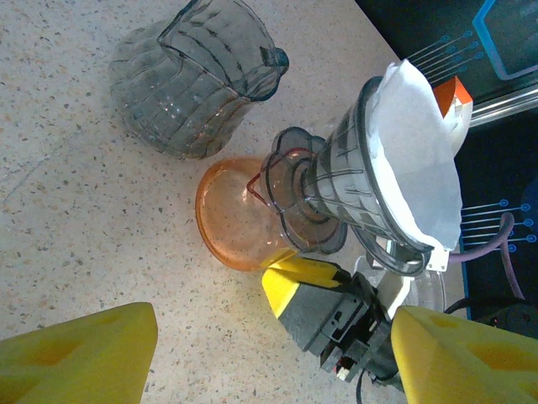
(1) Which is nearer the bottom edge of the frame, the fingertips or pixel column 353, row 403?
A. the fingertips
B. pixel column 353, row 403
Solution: B
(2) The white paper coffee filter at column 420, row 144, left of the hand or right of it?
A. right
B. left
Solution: A
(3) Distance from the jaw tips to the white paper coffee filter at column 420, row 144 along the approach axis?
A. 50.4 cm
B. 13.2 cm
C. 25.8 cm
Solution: B
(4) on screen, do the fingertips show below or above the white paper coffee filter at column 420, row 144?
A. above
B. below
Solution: B
